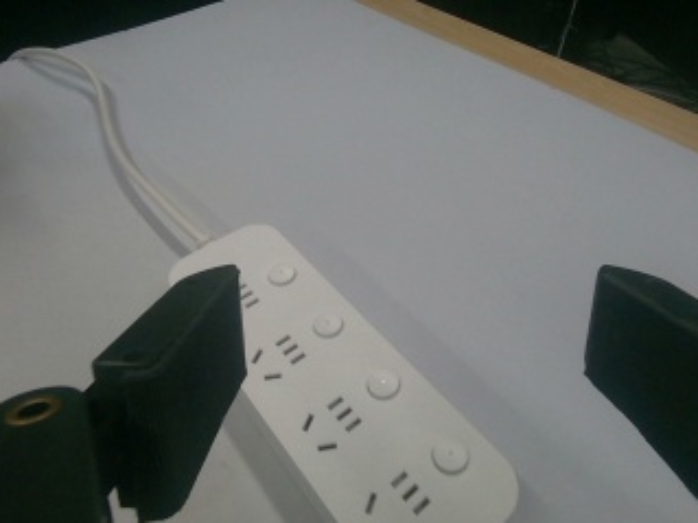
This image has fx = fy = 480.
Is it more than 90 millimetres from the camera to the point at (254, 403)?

Yes

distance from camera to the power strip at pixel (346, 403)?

Approx. 209 millimetres

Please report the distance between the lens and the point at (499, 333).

Approx. 268 millimetres

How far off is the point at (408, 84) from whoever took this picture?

Approx. 453 millimetres

